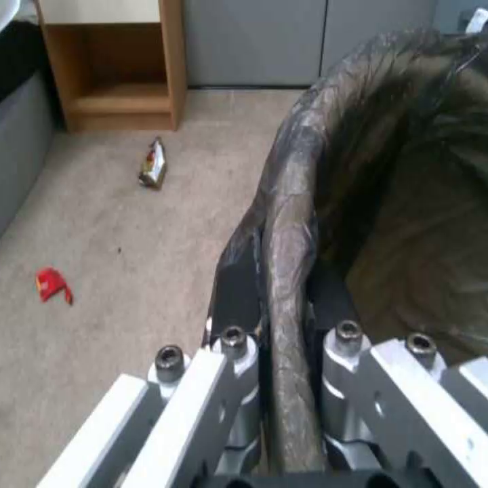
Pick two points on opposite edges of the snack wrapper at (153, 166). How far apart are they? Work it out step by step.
True span: about 15.5 cm
Opposite edges: (148, 187), (161, 141)
Span in pixels = sqrt((161 - 148)^2 + (187 - 141)^2) = 48 px
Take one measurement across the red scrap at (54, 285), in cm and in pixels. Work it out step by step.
True span: about 7.2 cm
Opposite edges: (36, 284), (68, 286)
Span in pixels = sqrt((68 - 36)^2 + (286 - 284)^2) = 32 px
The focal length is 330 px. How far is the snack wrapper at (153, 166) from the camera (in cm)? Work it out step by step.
Distance = focal length * true span / span in pixels = 330 * 15.5 / 48 = 106.6 cm
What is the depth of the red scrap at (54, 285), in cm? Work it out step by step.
Distance = focal length * true span / span in pixels = 330 * 7.2 / 32 = 74.2 cm
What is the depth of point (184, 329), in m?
0.689
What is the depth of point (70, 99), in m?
1.194
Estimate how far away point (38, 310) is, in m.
0.713
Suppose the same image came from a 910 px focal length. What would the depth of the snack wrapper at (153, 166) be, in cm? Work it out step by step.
Distance = focal length * true span / span in pixels = 910 * 15.5 / 48 = 293.9 cm
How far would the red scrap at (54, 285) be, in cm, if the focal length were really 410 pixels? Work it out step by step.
Distance = focal length * true span / span in pixels = 410 * 7.2 / 32 = 92.2 cm
